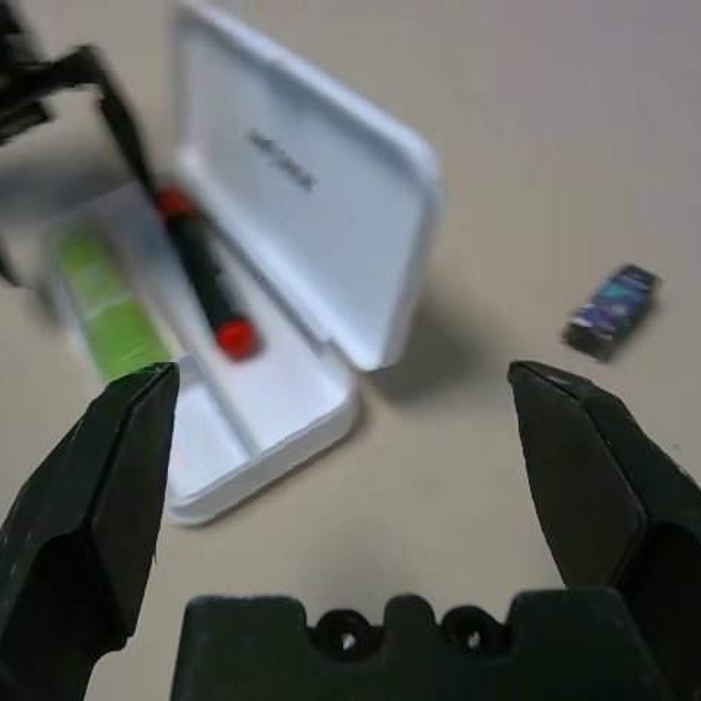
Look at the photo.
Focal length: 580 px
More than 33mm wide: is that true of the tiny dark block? No.
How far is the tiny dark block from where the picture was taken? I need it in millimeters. 226
